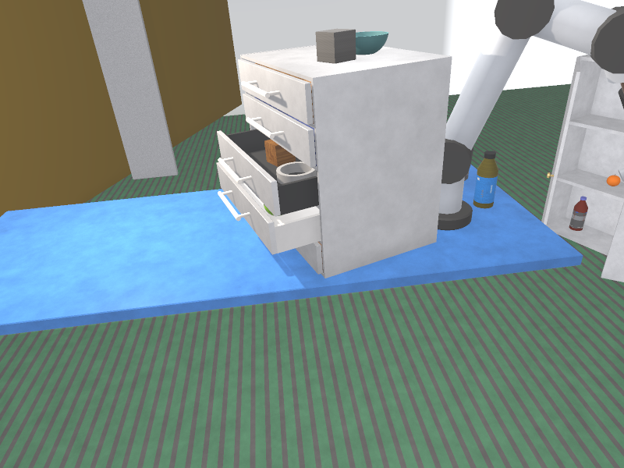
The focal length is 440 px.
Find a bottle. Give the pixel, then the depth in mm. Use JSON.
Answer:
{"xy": [486, 181], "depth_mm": 1211}

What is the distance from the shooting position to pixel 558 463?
54.62 inches

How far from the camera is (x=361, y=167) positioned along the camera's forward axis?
3.002ft

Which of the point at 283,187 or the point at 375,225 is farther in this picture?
the point at 375,225

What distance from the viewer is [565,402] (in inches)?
62.28

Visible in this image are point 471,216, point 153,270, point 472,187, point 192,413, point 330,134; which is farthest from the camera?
point 192,413

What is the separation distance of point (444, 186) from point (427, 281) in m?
0.270

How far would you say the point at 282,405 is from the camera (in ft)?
5.413

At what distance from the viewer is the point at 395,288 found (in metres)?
2.224

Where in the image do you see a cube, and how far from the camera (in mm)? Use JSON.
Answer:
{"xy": [335, 45], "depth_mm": 898}

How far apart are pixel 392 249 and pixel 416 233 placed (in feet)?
0.237

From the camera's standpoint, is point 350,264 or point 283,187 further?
point 350,264

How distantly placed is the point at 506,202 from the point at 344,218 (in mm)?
591

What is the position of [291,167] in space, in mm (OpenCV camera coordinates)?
(-51, -163, 1080)

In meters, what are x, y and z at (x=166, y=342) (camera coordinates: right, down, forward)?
(-0.656, 0.491, 1.988)

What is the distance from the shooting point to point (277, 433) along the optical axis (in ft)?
5.077

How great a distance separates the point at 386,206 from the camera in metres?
0.989

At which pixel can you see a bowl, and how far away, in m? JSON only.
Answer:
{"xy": [370, 42], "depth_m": 0.959}

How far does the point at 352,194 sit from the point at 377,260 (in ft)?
0.650

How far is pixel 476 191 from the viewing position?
1243 mm
